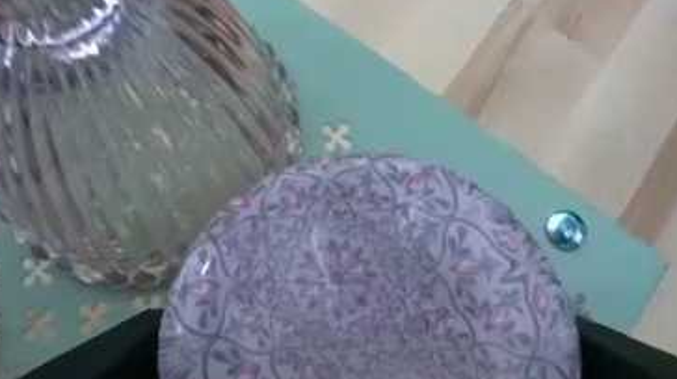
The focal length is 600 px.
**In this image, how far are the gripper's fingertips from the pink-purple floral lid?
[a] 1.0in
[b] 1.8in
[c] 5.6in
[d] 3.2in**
a

